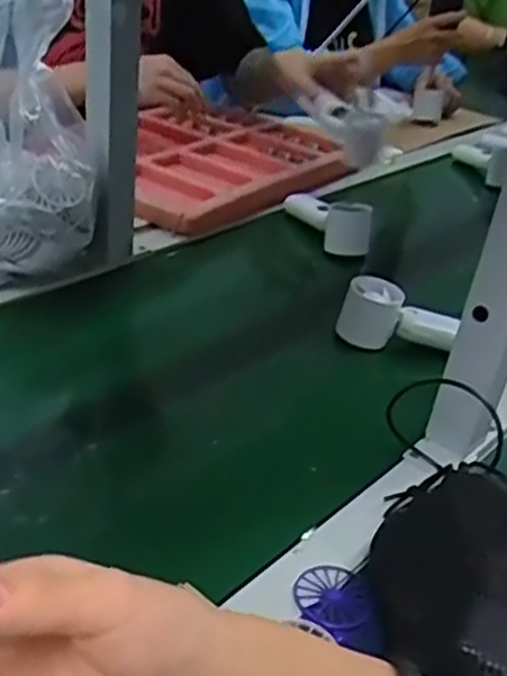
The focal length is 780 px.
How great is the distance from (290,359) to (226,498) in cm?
25.2

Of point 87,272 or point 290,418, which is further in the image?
point 290,418

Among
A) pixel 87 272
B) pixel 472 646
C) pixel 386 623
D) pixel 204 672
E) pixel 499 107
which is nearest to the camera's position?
pixel 204 672

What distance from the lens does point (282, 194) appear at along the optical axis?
1.052 meters

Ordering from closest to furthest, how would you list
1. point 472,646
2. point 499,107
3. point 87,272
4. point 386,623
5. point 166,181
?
point 472,646, point 386,623, point 87,272, point 166,181, point 499,107

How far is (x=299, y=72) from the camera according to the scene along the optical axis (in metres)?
1.067

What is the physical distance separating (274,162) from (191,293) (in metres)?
0.235

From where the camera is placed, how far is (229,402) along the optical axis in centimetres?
108.8

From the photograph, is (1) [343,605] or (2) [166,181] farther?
(2) [166,181]

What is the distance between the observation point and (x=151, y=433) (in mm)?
1119

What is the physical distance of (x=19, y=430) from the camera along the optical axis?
3.005ft

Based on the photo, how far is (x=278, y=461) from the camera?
1.093 metres

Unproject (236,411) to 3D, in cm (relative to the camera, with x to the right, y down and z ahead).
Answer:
(-2.4, 10.3, 108.9)

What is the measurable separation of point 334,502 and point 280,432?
12.6cm

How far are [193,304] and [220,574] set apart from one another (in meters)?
0.417

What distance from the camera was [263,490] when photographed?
3.666 ft

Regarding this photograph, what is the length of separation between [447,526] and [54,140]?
0.521m

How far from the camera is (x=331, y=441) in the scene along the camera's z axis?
1.051 meters

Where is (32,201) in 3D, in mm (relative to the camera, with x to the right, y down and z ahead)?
(-205, -125, 721)

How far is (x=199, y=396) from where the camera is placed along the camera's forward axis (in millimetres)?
1098

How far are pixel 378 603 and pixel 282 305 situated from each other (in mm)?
646

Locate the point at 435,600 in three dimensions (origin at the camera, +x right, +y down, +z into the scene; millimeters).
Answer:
(103, 149, 434)

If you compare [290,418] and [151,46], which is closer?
[290,418]
